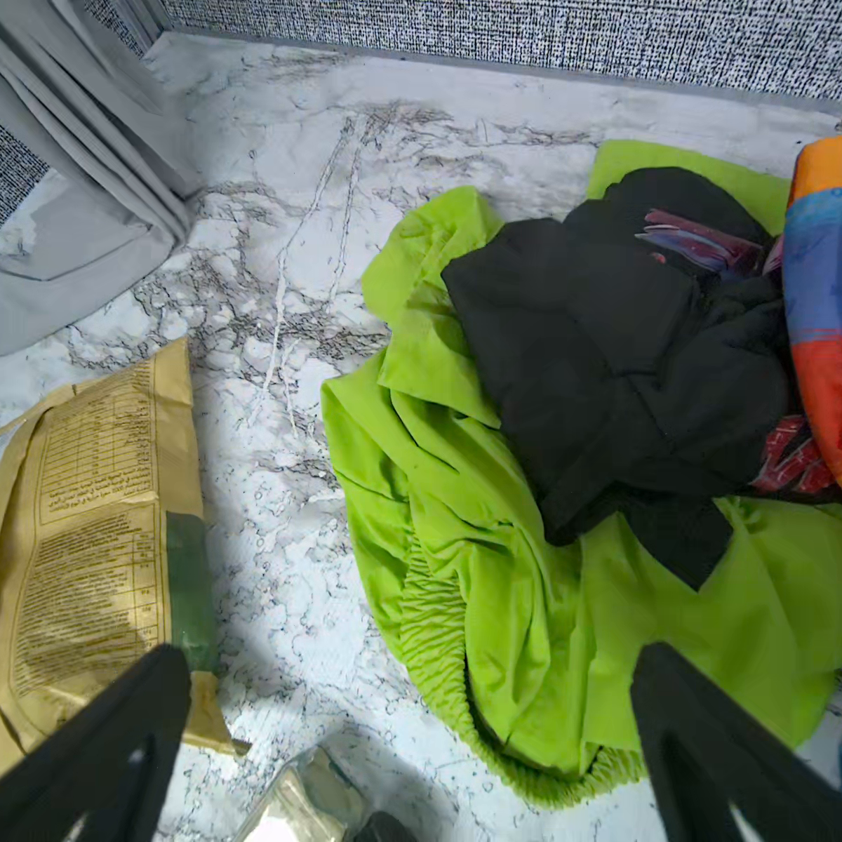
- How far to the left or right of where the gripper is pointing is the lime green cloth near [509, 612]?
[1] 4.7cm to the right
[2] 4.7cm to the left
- 1
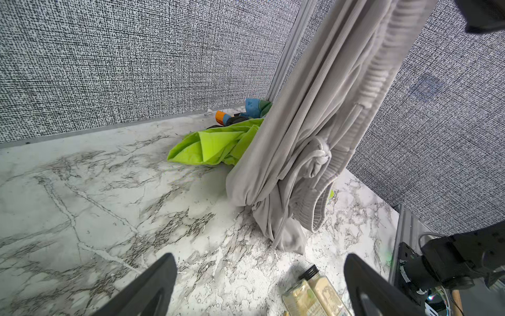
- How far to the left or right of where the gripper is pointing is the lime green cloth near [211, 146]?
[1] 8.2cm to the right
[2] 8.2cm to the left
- 2
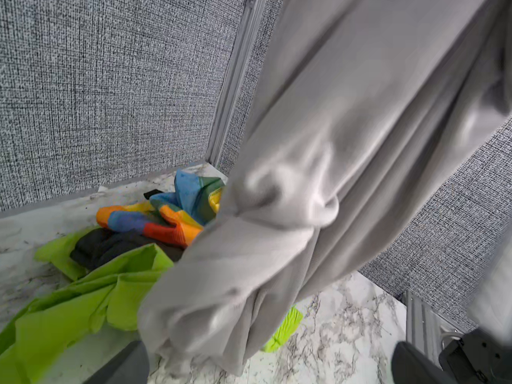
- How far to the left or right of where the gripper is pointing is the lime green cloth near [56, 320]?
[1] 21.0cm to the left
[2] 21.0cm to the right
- 1
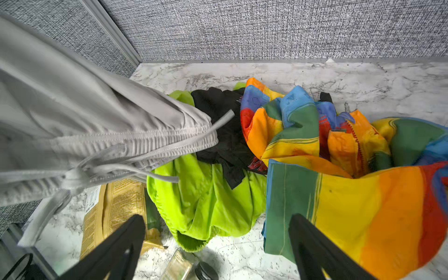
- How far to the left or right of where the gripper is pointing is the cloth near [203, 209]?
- 2.0cm to the left
